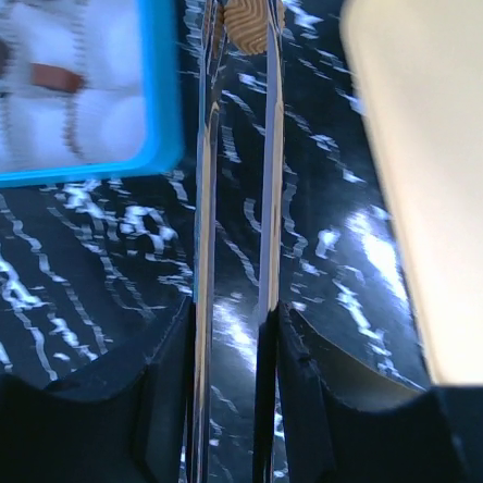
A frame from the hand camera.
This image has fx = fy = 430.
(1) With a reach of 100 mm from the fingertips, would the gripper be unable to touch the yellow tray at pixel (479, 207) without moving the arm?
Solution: Yes.
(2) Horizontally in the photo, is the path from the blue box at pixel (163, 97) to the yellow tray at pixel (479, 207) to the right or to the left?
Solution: right
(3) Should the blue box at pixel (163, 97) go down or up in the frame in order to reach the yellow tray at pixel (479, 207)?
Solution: down
